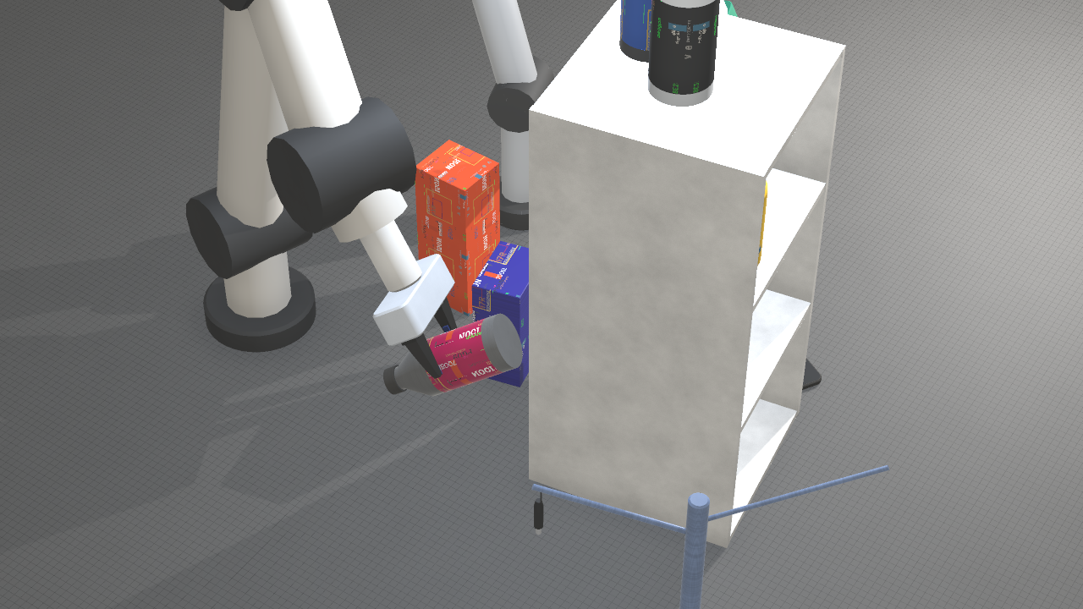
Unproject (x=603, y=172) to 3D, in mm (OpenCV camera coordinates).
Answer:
(62, -132, 2032)

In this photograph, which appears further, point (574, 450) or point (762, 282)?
point (574, 450)

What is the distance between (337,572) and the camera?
89.66 inches

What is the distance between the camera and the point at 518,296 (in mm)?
2400

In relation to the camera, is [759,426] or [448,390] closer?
[448,390]

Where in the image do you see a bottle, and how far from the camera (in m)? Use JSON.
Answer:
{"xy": [460, 358], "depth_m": 2.146}

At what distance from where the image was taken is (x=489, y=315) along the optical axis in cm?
243.6

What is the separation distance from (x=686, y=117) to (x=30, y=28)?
1413mm

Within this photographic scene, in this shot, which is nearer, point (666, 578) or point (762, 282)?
point (762, 282)

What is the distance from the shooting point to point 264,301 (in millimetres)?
2523

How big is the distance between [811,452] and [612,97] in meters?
0.594

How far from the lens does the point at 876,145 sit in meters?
2.862

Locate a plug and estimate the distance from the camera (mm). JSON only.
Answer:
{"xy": [538, 516], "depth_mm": 1989}

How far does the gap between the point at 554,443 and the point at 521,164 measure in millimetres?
485

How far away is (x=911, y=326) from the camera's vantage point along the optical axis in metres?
2.583

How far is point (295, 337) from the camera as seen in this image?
2.548 m

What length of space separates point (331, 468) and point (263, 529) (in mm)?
120

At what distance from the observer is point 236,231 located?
95.30 inches

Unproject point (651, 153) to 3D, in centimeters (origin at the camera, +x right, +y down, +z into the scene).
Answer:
(10.7, -14.8, 199.0)
